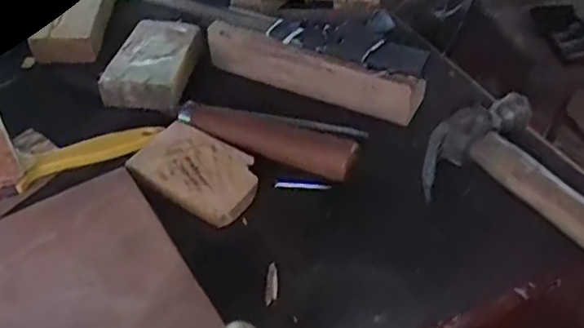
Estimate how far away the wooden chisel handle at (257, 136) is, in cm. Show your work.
Edges: (177, 116), (353, 163)
True span ≈ 13.9 cm
Span in the image = sqrt((353 - 177)^2 + (163 - 116)^2) = 182 px
Focal length ≈ 620 px
Depth = focal length * true span / span in the image = 620 * 13.9 / 182 = 47.4 cm
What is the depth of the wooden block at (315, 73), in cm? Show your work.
Edges: (208, 41), (419, 105)
True span ≈ 18.3 cm
Span in the image = sqrt((419 - 208)^2 + (105 - 41)^2) = 220 px
Depth = focal length * true span / span in the image = 620 * 18.3 / 220 = 51.6 cm
